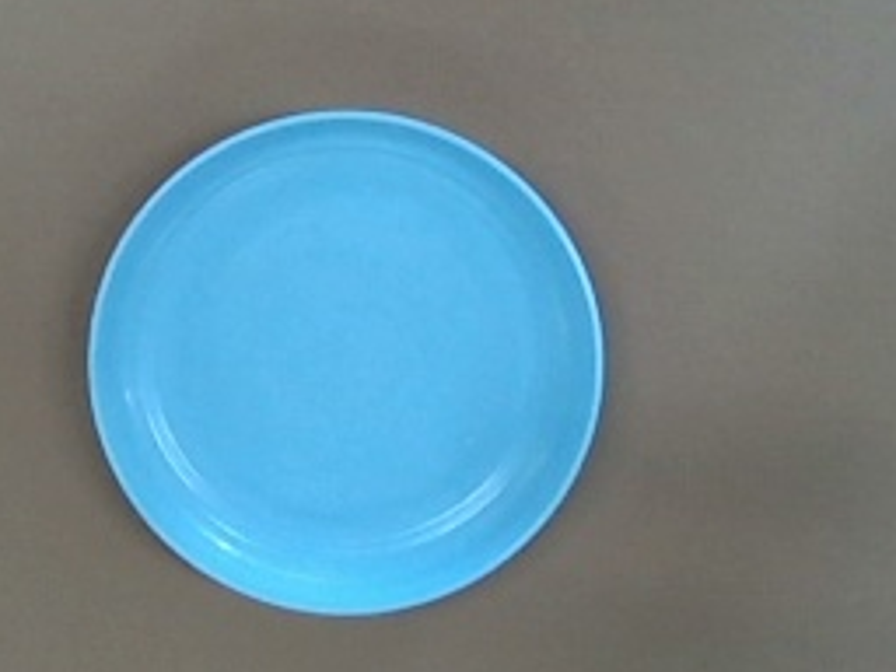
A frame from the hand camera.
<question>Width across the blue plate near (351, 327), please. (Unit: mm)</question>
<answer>199 millimetres</answer>
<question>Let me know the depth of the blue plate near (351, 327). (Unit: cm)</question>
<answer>54.0 centimetres</answer>
